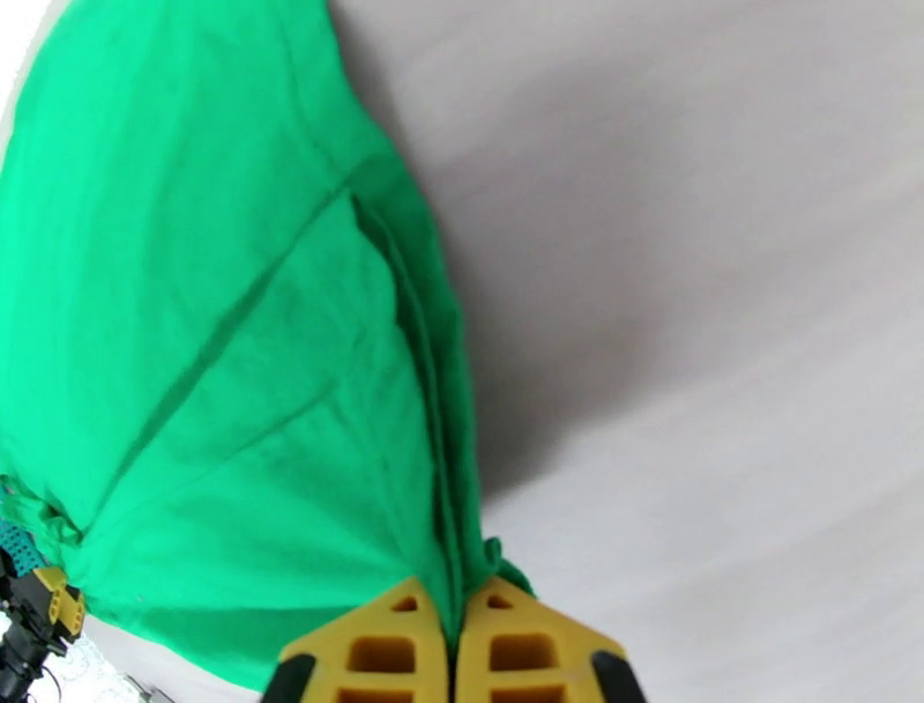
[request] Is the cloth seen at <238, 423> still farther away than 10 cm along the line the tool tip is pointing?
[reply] No.
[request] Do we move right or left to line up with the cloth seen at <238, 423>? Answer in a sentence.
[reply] From the hand's current position, the cloth seen at <238, 423> is to the left.
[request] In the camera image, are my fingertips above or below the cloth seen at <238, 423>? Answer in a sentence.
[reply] In the camera image, the fingertips are below the cloth seen at <238, 423>.
